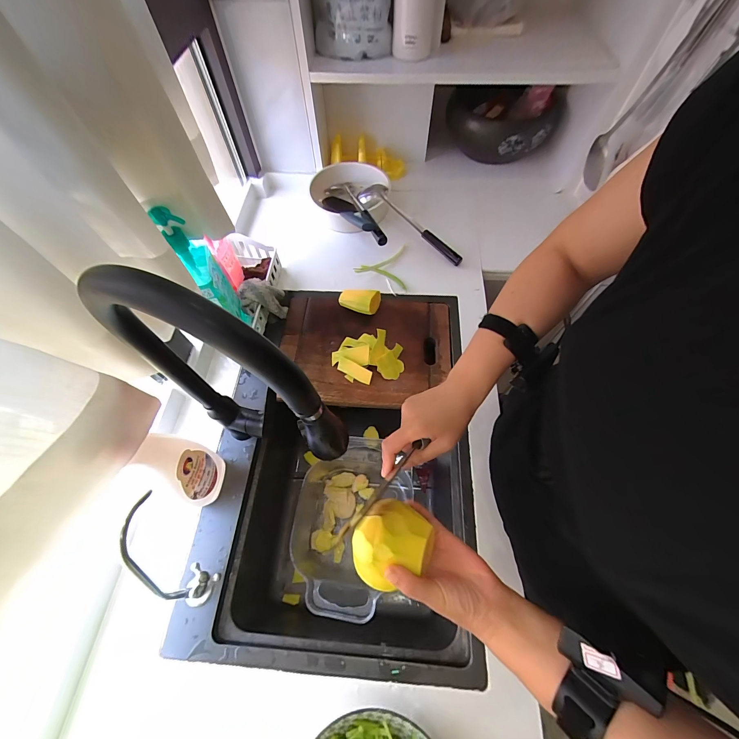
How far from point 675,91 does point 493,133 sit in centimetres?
42.9

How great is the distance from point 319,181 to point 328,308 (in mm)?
416

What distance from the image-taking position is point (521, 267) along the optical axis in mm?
408

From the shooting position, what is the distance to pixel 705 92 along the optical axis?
22.3cm

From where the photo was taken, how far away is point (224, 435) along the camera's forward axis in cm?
60.2

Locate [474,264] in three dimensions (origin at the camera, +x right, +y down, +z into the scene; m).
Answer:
(0.259, -0.260, 0.786)

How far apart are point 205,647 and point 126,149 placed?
67.6cm

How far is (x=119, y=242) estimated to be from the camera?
0.37 meters

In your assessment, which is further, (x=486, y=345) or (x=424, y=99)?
(x=424, y=99)

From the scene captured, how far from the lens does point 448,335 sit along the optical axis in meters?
0.69

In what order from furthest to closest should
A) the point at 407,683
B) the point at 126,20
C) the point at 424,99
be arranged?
the point at 424,99 > the point at 407,683 > the point at 126,20

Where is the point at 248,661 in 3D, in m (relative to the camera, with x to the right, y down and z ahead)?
(-0.172, 0.414, 0.451)

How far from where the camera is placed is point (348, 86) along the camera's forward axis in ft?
2.53

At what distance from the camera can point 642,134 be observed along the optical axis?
617 mm

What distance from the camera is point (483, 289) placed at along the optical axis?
0.76 metres

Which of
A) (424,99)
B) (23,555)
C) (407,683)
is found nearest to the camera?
(23,555)

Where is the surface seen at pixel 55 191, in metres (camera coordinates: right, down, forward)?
(-0.302, -0.171, 0.306)

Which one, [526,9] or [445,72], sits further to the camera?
[526,9]

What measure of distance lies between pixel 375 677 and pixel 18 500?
1.537 feet

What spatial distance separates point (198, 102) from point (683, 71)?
1.02 meters

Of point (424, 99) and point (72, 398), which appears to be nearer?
point (72, 398)

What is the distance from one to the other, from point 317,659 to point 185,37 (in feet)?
4.02

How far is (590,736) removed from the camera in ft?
0.84
